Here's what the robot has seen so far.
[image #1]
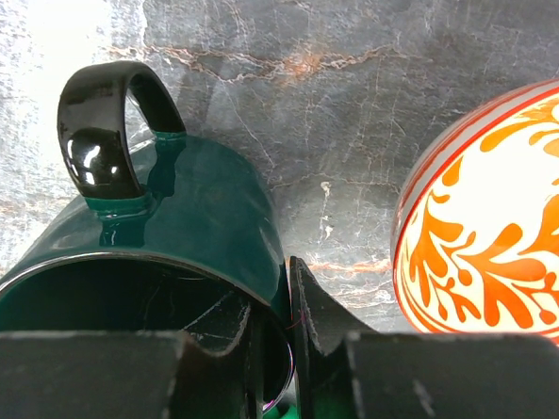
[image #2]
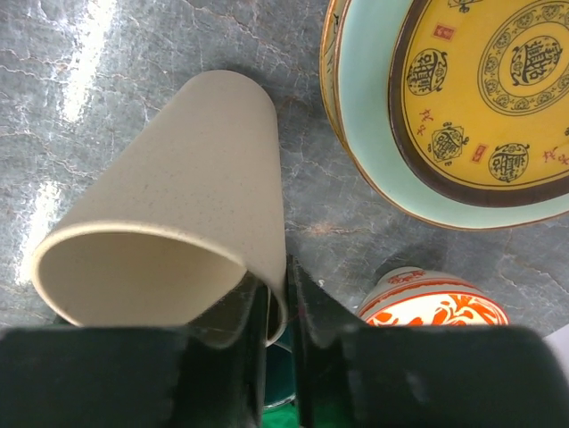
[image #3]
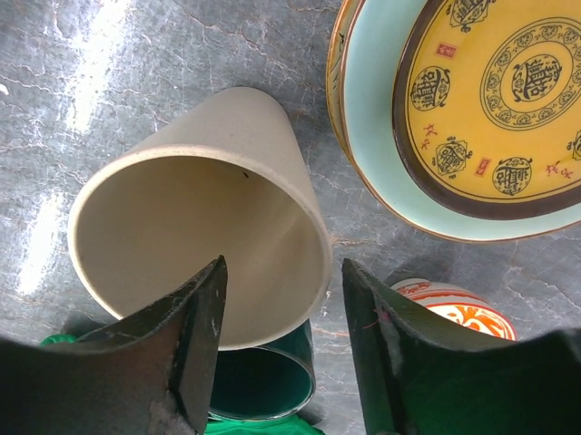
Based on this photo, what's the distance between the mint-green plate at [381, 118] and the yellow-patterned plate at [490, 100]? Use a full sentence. The straight-line distance between the mint-green plate at [381, 118] and the yellow-patterned plate at [490, 100] is 60 millimeters.
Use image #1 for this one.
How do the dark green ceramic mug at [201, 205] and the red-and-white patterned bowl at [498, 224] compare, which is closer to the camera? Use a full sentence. Comparing how far the dark green ceramic mug at [201, 205] and the red-and-white patterned bowl at [498, 224] are from the camera, the nearer is the dark green ceramic mug.
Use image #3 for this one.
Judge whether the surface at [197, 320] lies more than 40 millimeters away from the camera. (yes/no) yes
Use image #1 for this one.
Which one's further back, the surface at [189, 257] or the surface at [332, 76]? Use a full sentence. Comparing how far the surface at [189, 257] and the surface at [332, 76] are from the camera, the farther is the surface at [332, 76].
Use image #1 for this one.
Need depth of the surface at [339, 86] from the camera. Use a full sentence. Along the camera's viewing axis, the surface at [339, 86] is 153 millimeters out.
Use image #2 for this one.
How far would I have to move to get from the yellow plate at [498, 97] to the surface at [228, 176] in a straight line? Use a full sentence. Taking depth into account, the yellow plate at [498, 97] and the surface at [228, 176] are 155 millimeters apart.
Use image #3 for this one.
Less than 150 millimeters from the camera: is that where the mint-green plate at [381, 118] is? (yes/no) no
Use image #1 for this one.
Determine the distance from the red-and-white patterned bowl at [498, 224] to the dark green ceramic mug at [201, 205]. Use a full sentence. The red-and-white patterned bowl at [498, 224] and the dark green ceramic mug at [201, 205] sit about 141 millimeters from each other.
